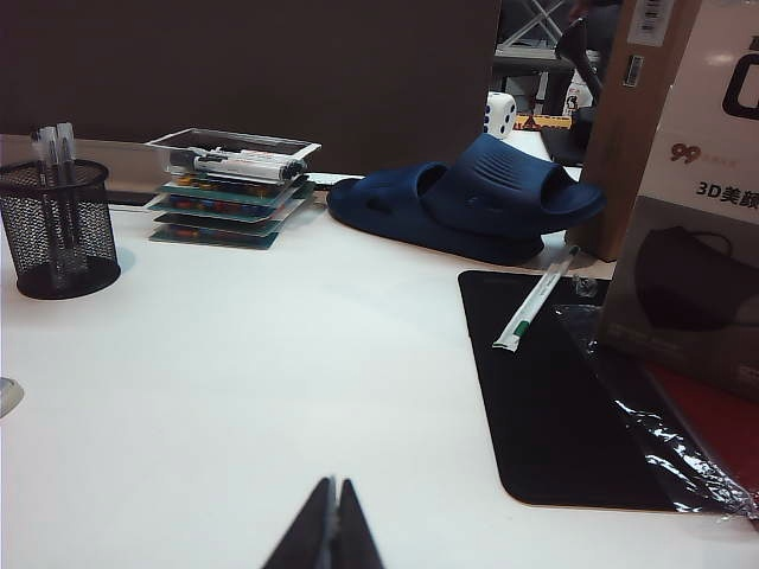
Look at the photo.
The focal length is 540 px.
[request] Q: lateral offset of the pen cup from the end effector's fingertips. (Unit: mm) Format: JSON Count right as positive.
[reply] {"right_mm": -265}
